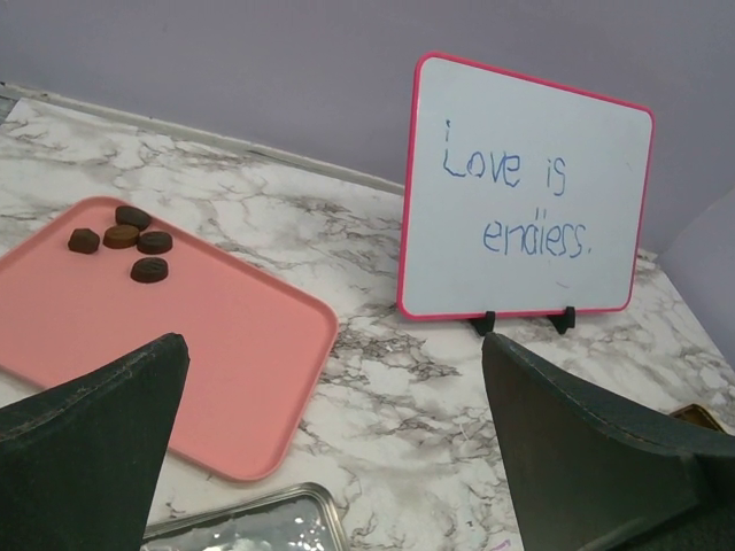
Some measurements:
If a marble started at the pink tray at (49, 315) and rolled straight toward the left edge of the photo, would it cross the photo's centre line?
no

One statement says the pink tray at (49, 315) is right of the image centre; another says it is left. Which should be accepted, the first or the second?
the second

